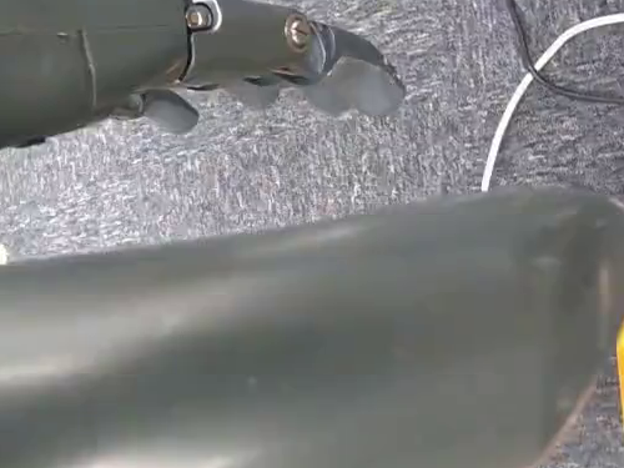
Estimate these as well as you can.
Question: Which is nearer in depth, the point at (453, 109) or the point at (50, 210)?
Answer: point at (453, 109)

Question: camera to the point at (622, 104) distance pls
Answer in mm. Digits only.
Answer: 234

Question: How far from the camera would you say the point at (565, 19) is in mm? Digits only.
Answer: 241

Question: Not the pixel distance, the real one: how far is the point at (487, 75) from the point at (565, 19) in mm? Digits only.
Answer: 38

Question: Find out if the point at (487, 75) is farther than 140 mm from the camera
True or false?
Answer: true

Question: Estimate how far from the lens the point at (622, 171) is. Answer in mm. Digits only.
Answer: 232

